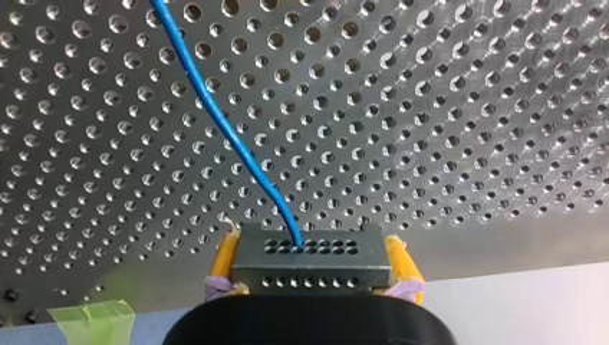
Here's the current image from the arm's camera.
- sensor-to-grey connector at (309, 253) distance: 110 millimetres
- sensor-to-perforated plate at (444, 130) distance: 272 millimetres
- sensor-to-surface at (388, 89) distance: 261 millimetres
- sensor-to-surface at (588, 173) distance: 296 millimetres
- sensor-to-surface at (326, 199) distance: 304 millimetres
